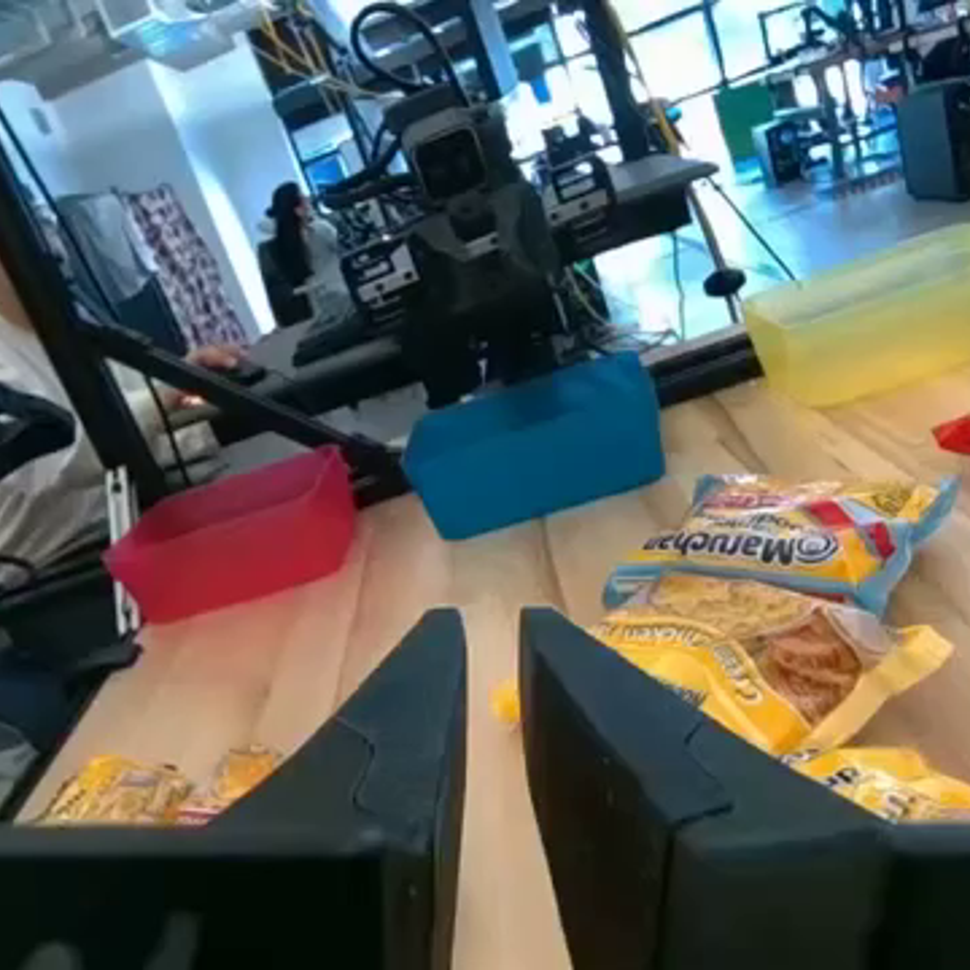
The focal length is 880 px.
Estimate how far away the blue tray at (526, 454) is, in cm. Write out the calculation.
Physical size ≈ 17.3 cm
Edge pixels: (413, 485), (657, 410)
Size in pixels = √((657 - 413)² + (485 - 410)²) = 255 px
Distance = focal length · physical size / size in pixels = 880 · 17.3 / 255 = 59.7 cm
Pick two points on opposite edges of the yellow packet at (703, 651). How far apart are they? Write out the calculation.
Physical size ≈ 11.8 cm
Edge pixels: (600, 625), (885, 699)
Size in pixels = √((885 - 600)² + (699 - 625)²) = 294 px
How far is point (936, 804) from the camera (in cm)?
24.8
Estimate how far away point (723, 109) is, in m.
4.278
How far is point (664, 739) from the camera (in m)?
0.071
